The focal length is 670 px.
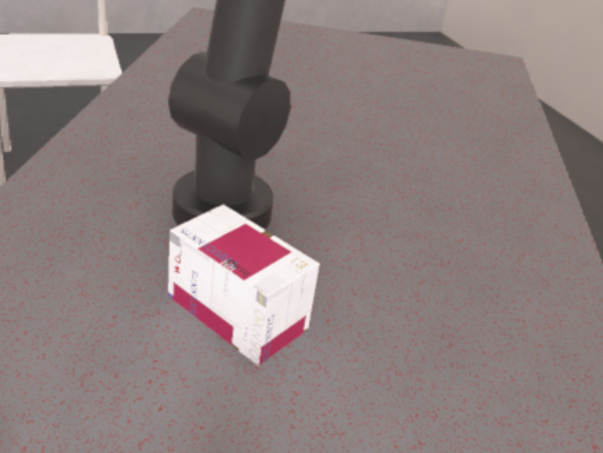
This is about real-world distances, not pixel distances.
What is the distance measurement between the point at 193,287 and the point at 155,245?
12.1cm

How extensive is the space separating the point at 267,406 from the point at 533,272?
1.185 ft

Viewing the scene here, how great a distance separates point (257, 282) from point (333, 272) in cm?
17.0

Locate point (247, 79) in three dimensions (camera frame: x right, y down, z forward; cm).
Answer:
(-5.3, -14.4, 64.5)

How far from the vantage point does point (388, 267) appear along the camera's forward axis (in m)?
0.727

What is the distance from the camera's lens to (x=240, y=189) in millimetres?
718

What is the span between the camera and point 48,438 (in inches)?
19.50

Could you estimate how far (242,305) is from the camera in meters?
0.567

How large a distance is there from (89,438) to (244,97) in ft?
1.083

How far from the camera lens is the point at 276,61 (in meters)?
1.198

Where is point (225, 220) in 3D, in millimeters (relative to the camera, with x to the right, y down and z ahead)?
(-71, -6, 620)

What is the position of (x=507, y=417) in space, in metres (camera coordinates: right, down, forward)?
(0.170, 0.159, 0.576)

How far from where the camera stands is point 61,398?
1.727 ft

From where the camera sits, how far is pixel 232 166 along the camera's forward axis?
2.279 ft

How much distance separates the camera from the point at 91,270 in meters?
0.659

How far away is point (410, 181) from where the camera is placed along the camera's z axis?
0.889 metres
